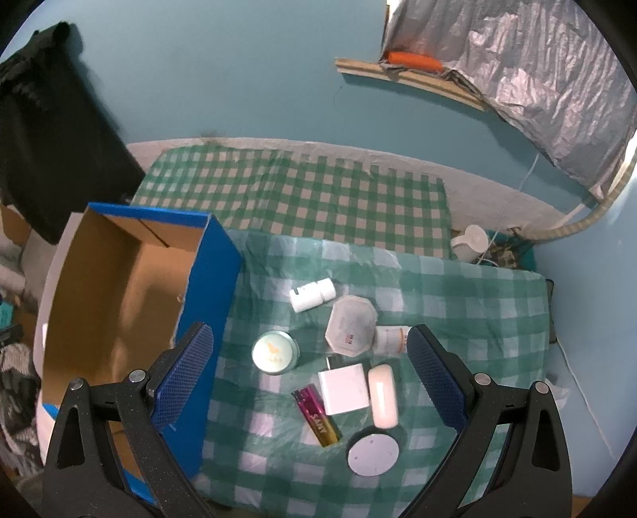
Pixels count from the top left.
If you measured from the camera, would the point at (465,76) or the point at (462,276) be closer?
=> The point at (462,276), it seems.
What distance separates the point at (328,452) from the point at (132,230)? A rough figure will do.
=> Approximately 39 centimetres.
The point at (477,166) to the point at (124,193), how far? A rough figure will do.
=> Straight line: 154 centimetres.
